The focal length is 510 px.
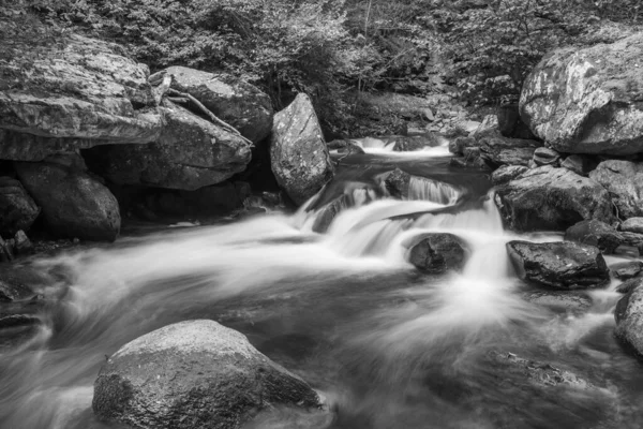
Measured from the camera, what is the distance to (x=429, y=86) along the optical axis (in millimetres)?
19391

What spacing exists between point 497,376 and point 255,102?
6807 millimetres

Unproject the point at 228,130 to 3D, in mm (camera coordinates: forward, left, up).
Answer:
(9203, 1687, 1531)

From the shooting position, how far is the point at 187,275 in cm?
736

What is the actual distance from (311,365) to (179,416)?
5.71ft

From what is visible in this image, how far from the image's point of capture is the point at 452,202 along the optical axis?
9.49 m

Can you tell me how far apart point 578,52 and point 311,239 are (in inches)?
228

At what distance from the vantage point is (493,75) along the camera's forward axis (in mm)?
11258

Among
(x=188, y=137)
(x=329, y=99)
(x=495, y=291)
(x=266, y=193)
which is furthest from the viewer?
(x=329, y=99)

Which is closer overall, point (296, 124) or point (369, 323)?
point (369, 323)

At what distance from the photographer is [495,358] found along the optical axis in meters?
4.95

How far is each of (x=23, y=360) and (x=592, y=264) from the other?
254 inches

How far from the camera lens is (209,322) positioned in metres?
4.21

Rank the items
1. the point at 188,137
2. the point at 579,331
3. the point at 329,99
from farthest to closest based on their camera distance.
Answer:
1. the point at 329,99
2. the point at 188,137
3. the point at 579,331

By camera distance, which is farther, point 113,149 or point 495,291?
point 113,149

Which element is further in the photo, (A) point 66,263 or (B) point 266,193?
(B) point 266,193

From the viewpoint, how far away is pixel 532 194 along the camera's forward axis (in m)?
8.10

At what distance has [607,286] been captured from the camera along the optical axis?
6.26 metres

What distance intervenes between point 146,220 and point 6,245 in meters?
2.71

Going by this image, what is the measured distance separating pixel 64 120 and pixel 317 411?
16.5ft

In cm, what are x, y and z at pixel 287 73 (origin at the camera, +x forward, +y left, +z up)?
(1290, 86, 360)

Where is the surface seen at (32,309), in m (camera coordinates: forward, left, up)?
(5.97, 3.41, -1.12)

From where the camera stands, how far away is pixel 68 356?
517cm
